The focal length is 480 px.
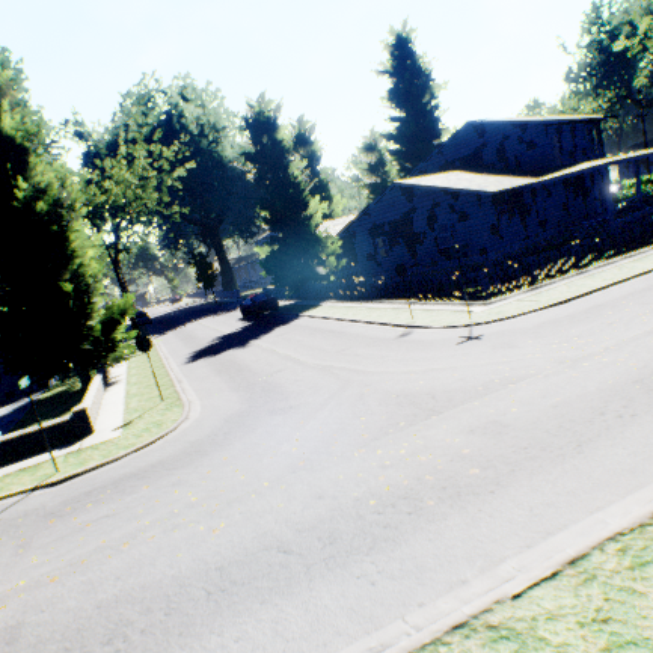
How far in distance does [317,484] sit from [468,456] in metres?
2.51

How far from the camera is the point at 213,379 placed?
1849cm

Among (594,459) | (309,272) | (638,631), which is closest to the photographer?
(638,631)

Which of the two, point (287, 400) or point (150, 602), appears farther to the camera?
point (287, 400)

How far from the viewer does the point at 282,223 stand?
3710cm

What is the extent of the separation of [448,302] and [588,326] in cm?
873

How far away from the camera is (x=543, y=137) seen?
113 feet

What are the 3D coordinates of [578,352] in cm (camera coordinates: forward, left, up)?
(1148, -580, -62)

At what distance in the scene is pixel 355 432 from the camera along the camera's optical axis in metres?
9.91

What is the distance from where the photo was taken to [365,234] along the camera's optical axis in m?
35.1

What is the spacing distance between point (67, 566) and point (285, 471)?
12.6 ft

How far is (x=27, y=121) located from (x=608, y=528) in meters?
26.9

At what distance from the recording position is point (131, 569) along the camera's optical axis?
680 centimetres

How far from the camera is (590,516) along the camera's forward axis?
5783 mm

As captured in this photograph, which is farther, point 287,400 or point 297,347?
point 297,347

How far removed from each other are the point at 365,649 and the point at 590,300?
48.2ft

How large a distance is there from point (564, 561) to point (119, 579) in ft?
18.9

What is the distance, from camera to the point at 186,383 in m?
18.9

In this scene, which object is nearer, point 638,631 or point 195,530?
point 638,631

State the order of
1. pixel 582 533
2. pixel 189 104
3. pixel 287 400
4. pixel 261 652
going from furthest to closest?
pixel 189 104 > pixel 287 400 > pixel 582 533 > pixel 261 652

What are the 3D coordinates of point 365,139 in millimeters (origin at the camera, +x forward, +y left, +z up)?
(68790, -5277, 26037)

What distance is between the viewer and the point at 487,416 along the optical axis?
30.0 ft

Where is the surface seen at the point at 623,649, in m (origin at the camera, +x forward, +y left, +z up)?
(3.93, -2.38, -2.61)
